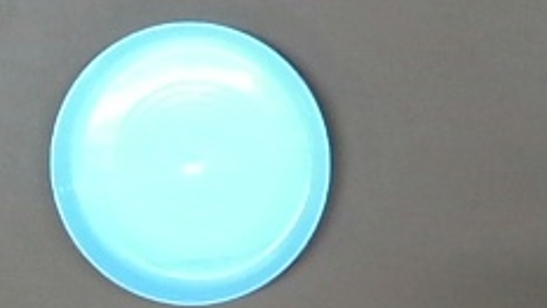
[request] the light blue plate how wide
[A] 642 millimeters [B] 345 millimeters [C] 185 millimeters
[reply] C
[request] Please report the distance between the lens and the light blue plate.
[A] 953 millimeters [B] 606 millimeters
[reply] B
